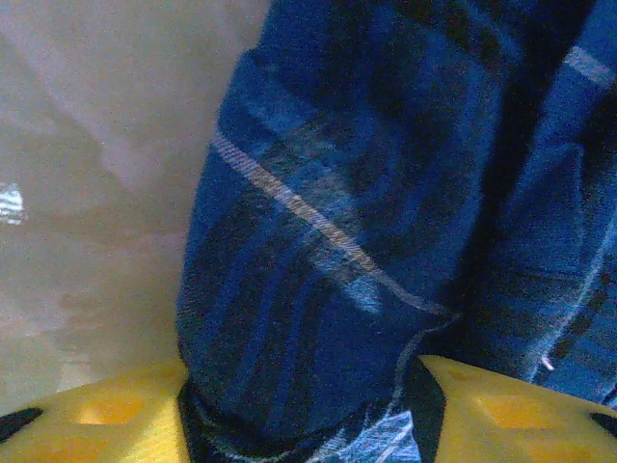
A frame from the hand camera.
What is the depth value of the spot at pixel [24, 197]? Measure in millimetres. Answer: 64 millimetres
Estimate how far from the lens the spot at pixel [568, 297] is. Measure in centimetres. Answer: 8.7 centimetres
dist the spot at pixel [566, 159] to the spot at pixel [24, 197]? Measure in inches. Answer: 4.2 inches
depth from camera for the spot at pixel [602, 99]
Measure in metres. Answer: 0.080 metres
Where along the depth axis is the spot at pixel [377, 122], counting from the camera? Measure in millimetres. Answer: 74 millimetres
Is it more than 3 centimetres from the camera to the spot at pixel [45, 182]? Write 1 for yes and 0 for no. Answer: 1
